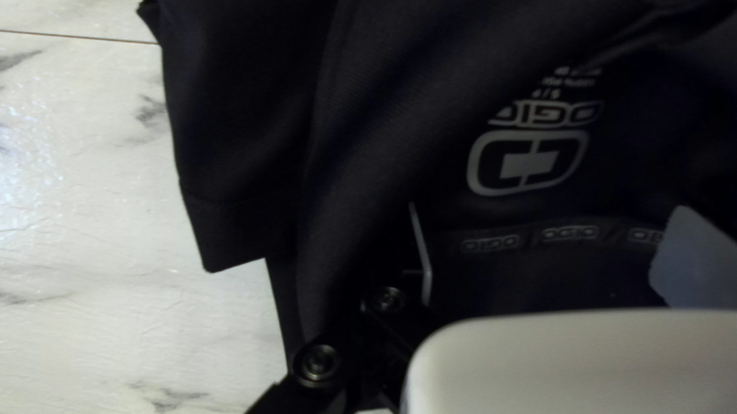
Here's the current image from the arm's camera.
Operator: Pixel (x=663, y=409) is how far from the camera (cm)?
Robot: 6.5cm
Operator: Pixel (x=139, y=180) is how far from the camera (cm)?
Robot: 20.3cm
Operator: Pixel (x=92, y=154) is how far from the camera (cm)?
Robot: 20.0cm
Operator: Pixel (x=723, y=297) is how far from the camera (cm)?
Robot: 12.7cm
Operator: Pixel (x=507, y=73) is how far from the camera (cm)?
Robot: 10.1cm
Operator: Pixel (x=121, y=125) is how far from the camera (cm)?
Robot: 19.3cm
